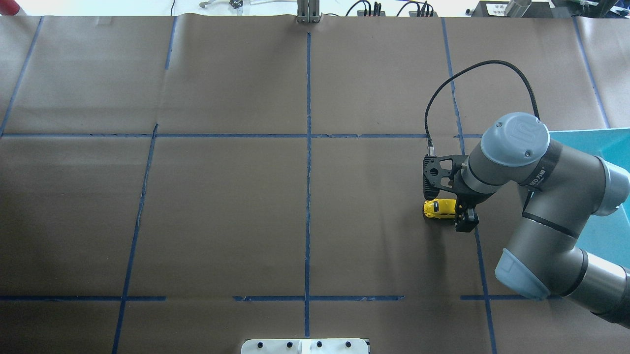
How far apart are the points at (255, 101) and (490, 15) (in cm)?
76.6
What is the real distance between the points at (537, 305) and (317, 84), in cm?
75.2
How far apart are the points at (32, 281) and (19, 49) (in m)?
0.671
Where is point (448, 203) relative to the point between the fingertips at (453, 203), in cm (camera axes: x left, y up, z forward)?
0.8, 0.0, 1.1
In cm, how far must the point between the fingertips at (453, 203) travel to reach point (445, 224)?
7.4
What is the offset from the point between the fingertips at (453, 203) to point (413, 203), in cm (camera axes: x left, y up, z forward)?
7.2, -0.5, 6.6
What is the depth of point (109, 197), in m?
0.831
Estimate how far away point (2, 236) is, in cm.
79.0
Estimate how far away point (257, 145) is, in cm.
89.2
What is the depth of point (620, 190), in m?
0.453
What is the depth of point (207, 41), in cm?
100.2
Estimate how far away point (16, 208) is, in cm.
82.0
